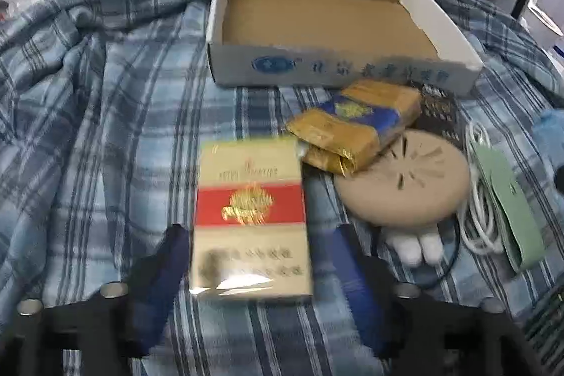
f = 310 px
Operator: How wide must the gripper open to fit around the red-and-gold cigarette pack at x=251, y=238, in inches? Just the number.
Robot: 2.1
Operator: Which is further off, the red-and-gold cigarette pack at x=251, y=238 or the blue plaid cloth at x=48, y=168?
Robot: blue plaid cloth
